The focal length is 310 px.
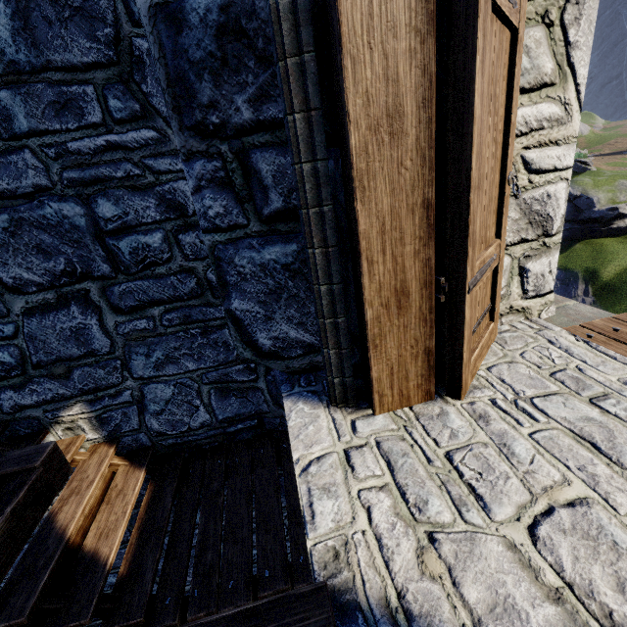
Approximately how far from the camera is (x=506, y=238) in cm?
210

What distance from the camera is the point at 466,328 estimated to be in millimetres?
1544

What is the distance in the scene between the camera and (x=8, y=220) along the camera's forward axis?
289cm

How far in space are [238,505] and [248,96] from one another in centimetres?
362

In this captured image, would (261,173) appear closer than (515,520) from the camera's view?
No

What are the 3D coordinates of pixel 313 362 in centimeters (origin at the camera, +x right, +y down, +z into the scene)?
(0, 34, 217)

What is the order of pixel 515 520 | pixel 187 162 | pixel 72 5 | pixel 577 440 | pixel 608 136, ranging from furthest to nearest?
pixel 608 136 → pixel 72 5 → pixel 187 162 → pixel 577 440 → pixel 515 520

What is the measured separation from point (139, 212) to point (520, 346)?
3.45m

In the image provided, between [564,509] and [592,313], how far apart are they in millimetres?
1894

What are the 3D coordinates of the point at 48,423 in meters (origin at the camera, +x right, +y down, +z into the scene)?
(-3.10, 1.29, 3.67)

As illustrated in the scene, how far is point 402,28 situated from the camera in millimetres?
1107

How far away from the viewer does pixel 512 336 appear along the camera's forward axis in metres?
2.22

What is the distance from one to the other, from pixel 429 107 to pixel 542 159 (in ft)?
4.01

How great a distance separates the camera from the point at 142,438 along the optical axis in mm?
3979

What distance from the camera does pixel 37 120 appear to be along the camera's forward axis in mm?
2670

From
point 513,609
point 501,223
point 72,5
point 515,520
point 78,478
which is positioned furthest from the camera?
point 78,478

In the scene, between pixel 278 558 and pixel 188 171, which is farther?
pixel 278 558

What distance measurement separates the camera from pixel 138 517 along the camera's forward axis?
3322 mm

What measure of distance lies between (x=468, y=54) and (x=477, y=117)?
205 millimetres

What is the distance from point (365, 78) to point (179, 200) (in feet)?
8.14

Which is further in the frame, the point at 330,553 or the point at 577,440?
the point at 577,440

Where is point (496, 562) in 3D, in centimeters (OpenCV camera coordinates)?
(60, 82, 103)

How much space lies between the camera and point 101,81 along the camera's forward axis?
105 inches
